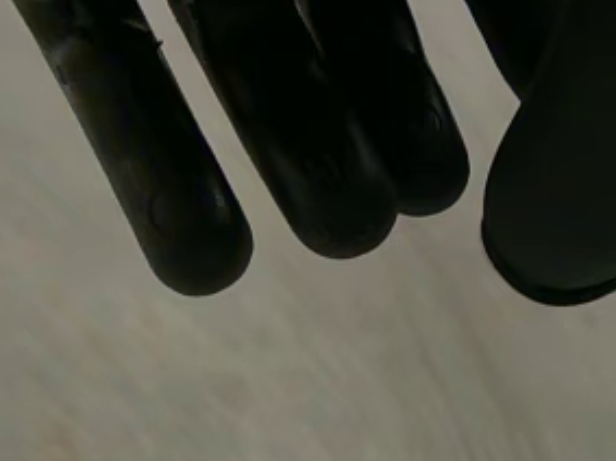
Measured from the camera, pixel <22, 196> is 57.8cm away.
The distance from the camera to pixel <364, 385> is 56.9cm.
The distance from the camera to pixel <3, 327> is 56.2cm.
